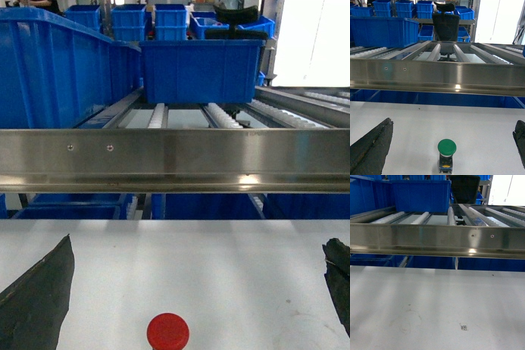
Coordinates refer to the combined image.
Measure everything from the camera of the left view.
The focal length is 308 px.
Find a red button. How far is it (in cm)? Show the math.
Position in the image: (167, 333)
Edges: (147, 338), (188, 338)
Span in the image = 188 − 147 = 41 px
Actual span ≈ 3.7 cm
Depth = focal length × actual span / span in the image = 308 × 3.7 / 41 = 27.8 cm
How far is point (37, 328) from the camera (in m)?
0.080
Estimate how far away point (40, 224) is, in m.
0.526
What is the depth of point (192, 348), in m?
0.334
